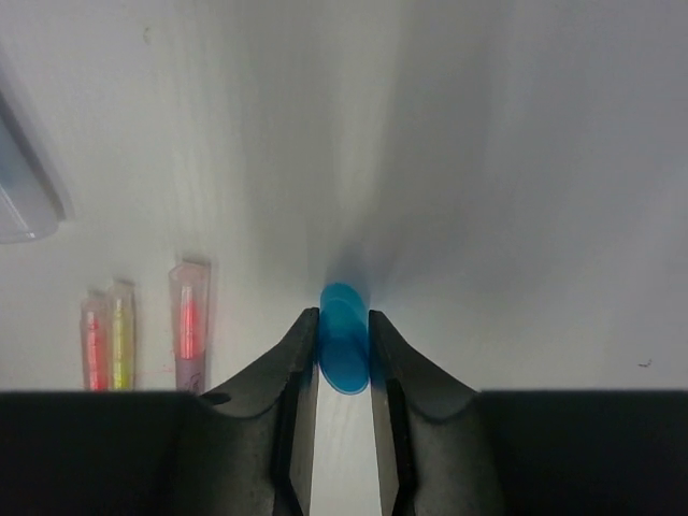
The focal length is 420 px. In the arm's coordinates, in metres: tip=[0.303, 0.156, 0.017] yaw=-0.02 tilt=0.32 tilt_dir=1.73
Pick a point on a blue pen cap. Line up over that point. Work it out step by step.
Blue pen cap: pixel (342, 328)
Spot straight below the gripper: (343, 317)
Offset right in the image ≈ 0.000 m
Offset up in the image ≈ 0.003 m
Image right, in the arm's axes = (cos(yaw), sin(yaw)) = (cos(-0.02), sin(-0.02)) = (1.000, -0.020)
Image up, in the arm's axes = (-sin(yaw), cos(yaw)) = (0.020, 1.000)
Move = offset right * image right + offset up * image up = 0.000 * (1.000, -0.020) + 0.003 * (0.020, 1.000) = (0.000, 0.003) m
Target = tip + move = (0.303, 0.156) + (0.000, 0.003) = (0.303, 0.159) m
Length of the move = sqrt(0.000^2 + 0.003^2) = 0.003 m
Lined up before the move (within 0.02 m)? 0.003 < 0.02, so yes
